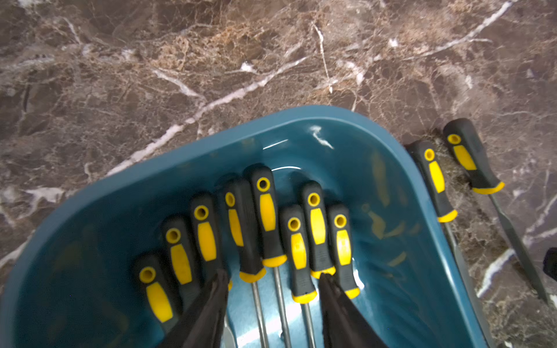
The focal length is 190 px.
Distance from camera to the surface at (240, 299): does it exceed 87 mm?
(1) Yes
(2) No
(1)

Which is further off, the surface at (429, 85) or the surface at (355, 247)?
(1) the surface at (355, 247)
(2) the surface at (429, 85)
(2)

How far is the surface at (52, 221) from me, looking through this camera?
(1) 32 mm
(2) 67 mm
(2)

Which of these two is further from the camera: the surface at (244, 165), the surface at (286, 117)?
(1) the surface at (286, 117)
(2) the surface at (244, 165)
(2)

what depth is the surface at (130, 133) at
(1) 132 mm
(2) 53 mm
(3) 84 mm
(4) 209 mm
(1)

